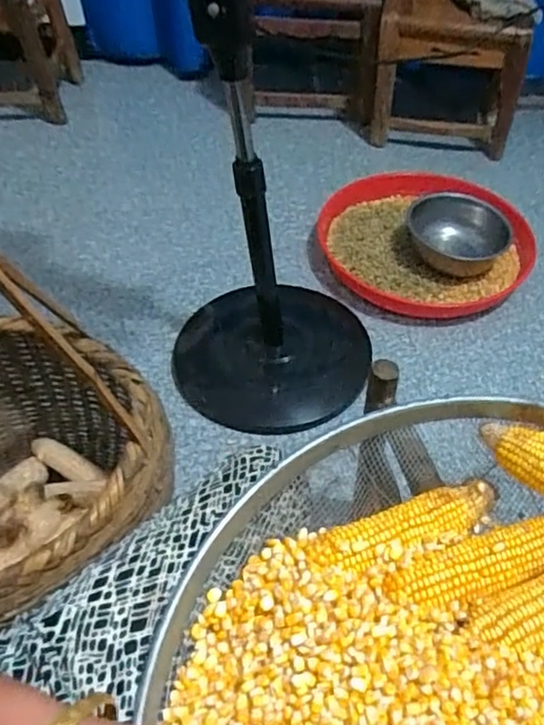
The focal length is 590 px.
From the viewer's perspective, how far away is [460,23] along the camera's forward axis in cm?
137.5

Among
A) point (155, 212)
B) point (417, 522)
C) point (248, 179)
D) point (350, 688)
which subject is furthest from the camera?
point (155, 212)

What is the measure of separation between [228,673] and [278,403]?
2.291 feet

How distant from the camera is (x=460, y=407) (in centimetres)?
51.6

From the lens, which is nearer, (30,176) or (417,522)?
(417,522)

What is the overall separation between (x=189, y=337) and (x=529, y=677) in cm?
94.3

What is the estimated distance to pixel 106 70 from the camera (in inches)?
69.00

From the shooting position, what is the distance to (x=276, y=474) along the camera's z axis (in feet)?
1.599

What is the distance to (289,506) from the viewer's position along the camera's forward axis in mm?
532

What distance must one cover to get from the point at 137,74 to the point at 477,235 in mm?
1068

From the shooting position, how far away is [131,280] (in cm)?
124.0

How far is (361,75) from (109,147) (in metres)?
0.658

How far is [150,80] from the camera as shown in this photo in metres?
1.746

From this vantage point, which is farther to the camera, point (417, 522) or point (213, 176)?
point (213, 176)

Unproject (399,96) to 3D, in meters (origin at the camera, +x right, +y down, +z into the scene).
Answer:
(0.379, -0.745, 1.734)

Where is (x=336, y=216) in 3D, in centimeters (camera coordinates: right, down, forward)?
(15.5, -31.2, 133.5)

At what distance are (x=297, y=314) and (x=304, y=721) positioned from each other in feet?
2.876

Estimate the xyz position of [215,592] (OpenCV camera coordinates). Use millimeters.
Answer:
(-40, 181, 455)

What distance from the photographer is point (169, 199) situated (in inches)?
56.63

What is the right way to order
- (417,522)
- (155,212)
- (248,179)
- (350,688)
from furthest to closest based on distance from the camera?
(155,212)
(248,179)
(417,522)
(350,688)

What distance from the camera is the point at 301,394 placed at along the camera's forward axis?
110.2cm

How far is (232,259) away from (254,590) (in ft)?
3.015
